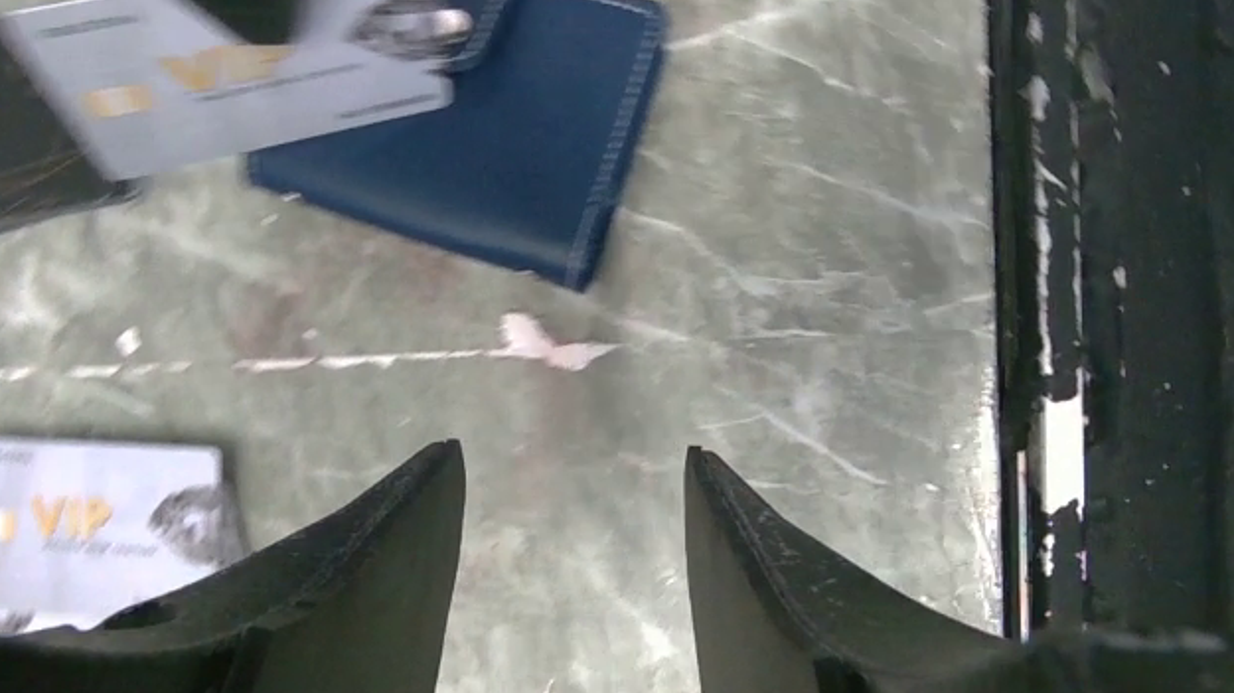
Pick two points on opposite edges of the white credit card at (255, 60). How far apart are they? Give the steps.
Real size: about 8.3 cm
Endpoints: (47, 100), (426, 28)
Size in pixels = sqrt((426 - 47)^2 + (100 - 28)^2) = 386 px
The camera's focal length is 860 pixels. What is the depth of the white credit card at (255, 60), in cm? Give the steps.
Depth = focal length * real size / size in pixels = 860 * 8.3 / 386 = 18.5 cm
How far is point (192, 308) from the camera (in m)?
0.260
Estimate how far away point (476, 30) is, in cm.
22.5
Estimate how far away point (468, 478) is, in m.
0.248
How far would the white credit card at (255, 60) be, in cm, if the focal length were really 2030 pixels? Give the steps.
Depth = focal length * real size / size in pixels = 2030 * 8.3 / 386 = 43.7 cm
